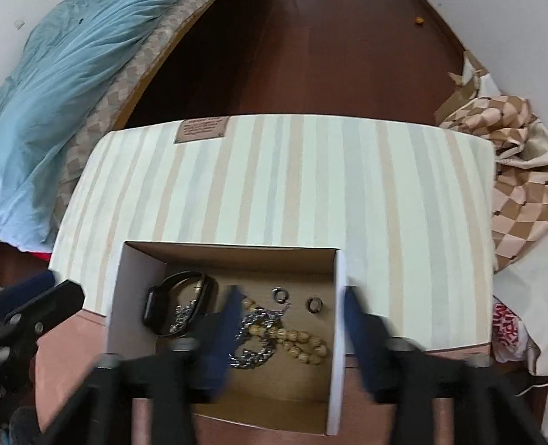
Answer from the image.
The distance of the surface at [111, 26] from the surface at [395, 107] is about 918 mm.
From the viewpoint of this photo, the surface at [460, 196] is 223 mm away.
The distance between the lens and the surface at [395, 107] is 828 mm.
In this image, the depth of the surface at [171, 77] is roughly 1175 mm.
